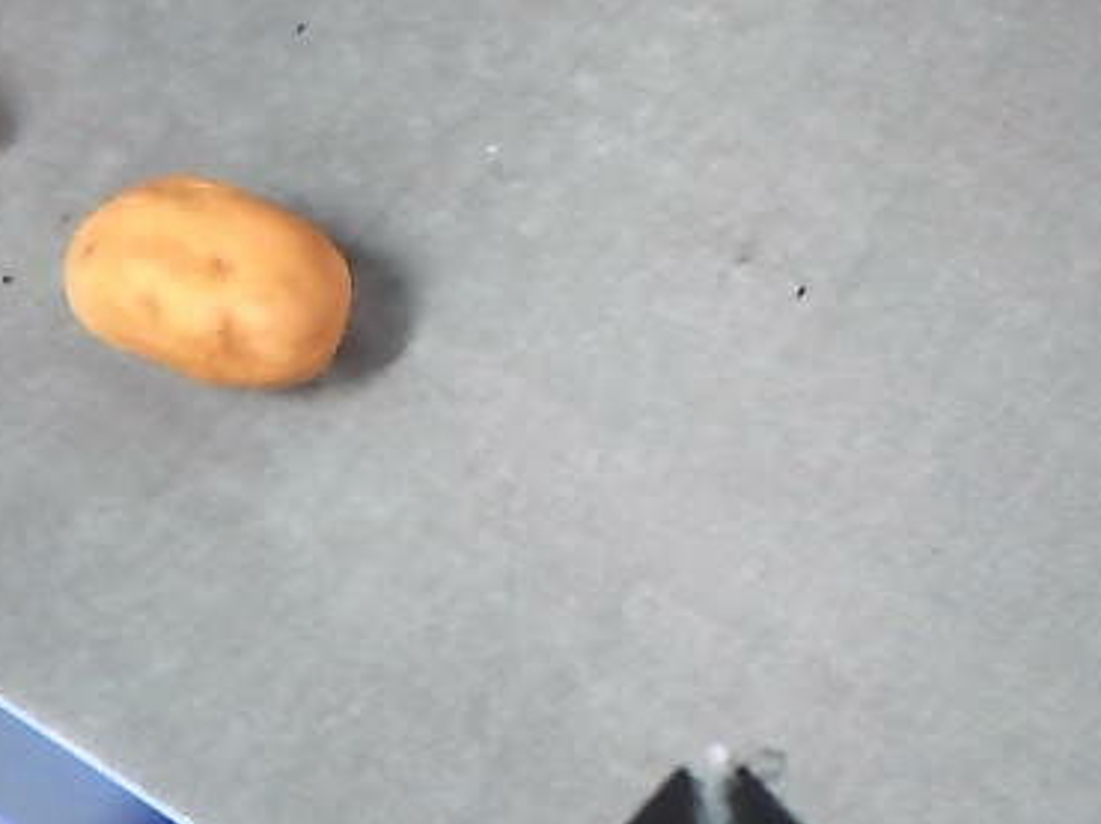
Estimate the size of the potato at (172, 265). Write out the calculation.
Real size ≈ 8.6 cm
Edge pixels: (79, 229), (342, 332)
Apparent size = √((342 − 79)² + (332 − 229)²) = 282 px
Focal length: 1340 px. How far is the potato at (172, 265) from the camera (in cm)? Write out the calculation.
Depth = focal length × real size ÷ apparent size = 1340 × 8.6 ÷ 282 = 40.9 cm
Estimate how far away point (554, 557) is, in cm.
43.7
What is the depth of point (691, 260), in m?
0.47
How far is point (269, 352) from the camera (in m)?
0.42
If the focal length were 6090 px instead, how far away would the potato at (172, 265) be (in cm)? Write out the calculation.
Depth = focal length × real size ÷ apparent size = 6090 × 8.6 ÷ 282 = 185.7 cm
